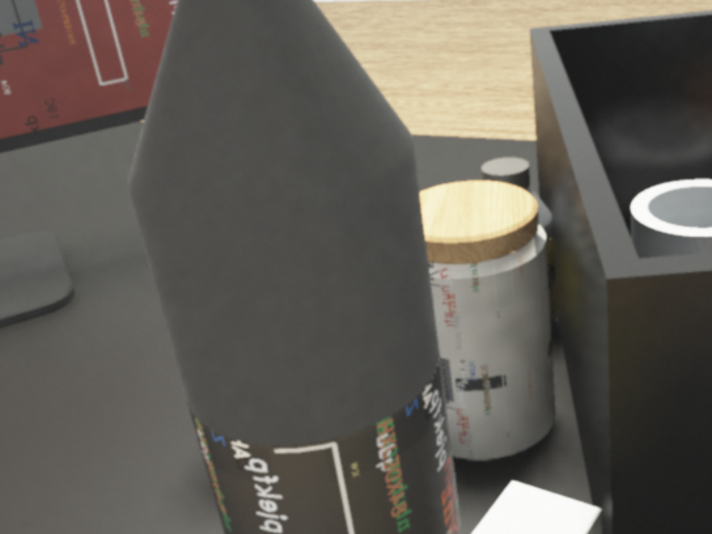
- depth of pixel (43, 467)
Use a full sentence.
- Pixel (43, 467) appears at a camera distance of 21.8 in.
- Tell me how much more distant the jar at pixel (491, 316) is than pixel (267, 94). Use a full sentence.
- The extra depth of the jar at pixel (491, 316) over pixel (267, 94) is 7.9 in.
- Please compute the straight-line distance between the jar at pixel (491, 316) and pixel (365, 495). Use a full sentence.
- The actual distance between the jar at pixel (491, 316) and pixel (365, 495) is close to 6.9 in.
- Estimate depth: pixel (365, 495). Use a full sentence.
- Pixel (365, 495) lies at roughly 11.4 in from the camera.
